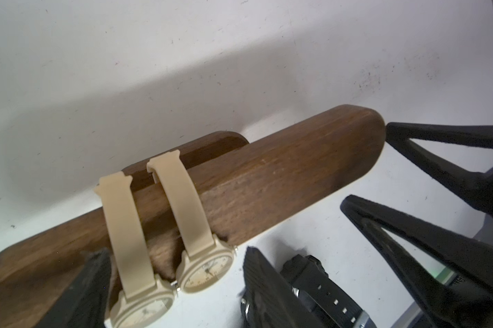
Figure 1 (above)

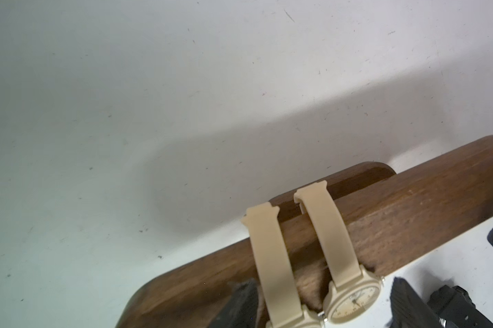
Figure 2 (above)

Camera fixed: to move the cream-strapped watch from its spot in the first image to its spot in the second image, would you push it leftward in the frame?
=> No
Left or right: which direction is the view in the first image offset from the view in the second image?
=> Right
